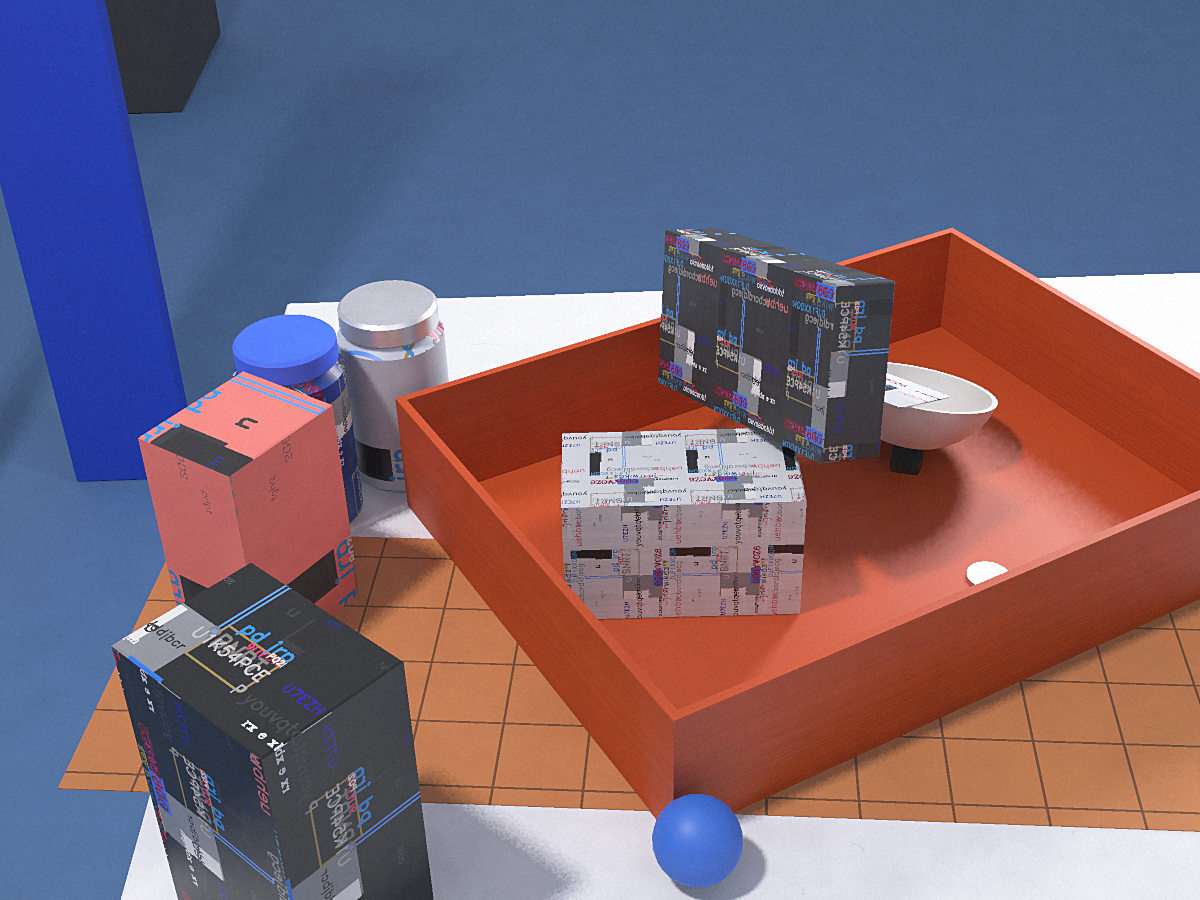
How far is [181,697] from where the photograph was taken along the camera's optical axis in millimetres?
591

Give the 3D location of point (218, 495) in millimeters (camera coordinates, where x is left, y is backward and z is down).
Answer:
(184, -768, 22)

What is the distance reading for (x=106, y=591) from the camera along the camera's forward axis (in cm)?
206.4

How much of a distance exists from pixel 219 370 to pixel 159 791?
1.923 m

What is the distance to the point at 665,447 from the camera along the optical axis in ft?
2.775

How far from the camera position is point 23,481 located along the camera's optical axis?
227.4cm

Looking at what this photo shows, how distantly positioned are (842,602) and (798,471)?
81 mm

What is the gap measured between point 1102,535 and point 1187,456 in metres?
0.173

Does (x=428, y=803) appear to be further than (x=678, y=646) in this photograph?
No

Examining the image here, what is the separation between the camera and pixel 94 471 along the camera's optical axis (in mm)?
2256

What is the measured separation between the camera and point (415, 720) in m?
0.791

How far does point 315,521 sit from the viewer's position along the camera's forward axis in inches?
32.32

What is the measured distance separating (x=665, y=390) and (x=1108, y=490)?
27.0 centimetres

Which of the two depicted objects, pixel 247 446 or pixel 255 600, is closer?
pixel 255 600

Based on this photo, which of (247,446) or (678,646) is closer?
(247,446)

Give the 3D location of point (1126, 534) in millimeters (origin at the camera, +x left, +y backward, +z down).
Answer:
(-260, -786, 42)

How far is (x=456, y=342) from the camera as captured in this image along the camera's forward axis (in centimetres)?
109.6

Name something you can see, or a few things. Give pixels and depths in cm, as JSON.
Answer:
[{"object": "jar", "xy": [388, 367], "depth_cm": 89.5}]
